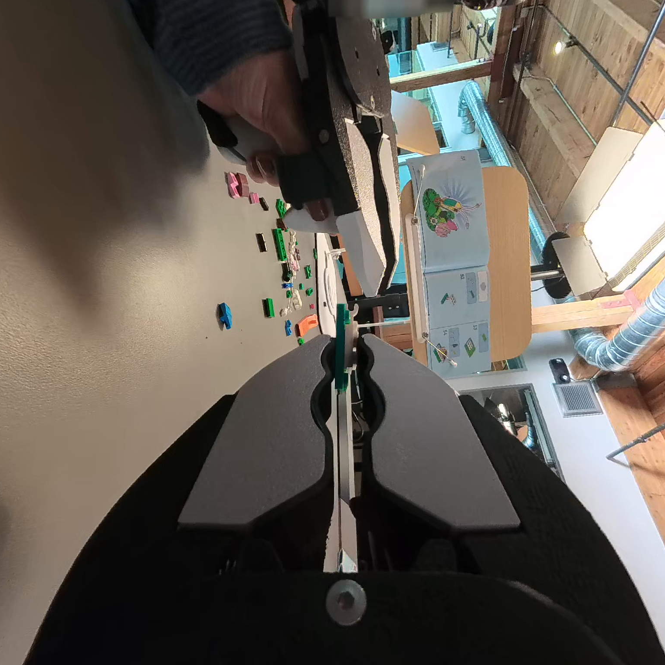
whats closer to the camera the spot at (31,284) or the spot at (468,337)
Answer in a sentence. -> Depth-wise, of the spot at (31,284) and the spot at (468,337), the nearer is the spot at (31,284).
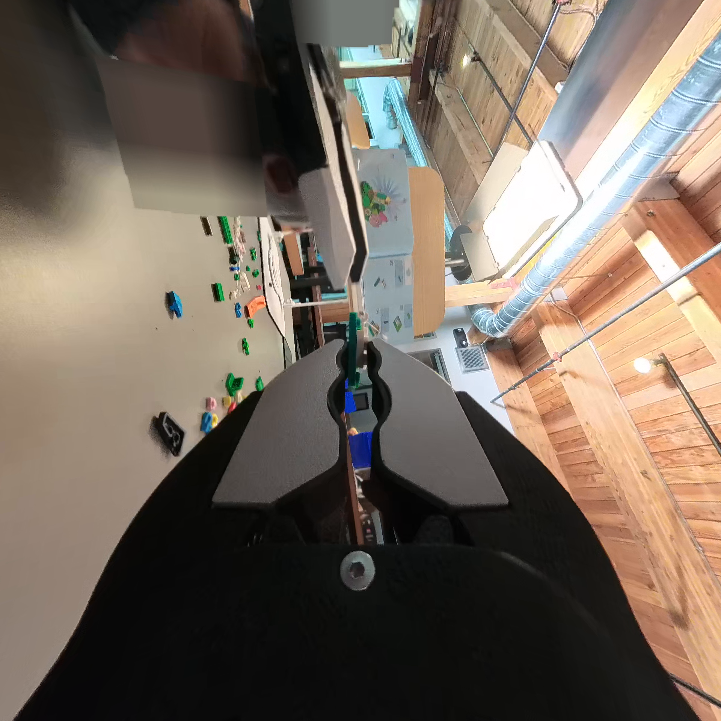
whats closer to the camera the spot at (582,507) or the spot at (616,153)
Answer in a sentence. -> Depth-wise, of the spot at (582,507) and the spot at (616,153), the nearer is the spot at (616,153).
